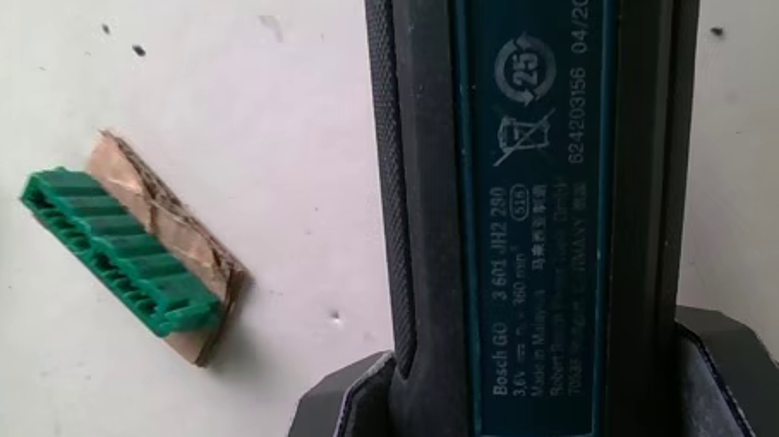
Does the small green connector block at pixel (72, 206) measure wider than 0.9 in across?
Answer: No
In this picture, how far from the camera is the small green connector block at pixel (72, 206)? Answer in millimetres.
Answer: 128 mm or so.
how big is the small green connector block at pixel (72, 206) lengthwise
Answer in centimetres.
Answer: Maybe 4.3 cm.
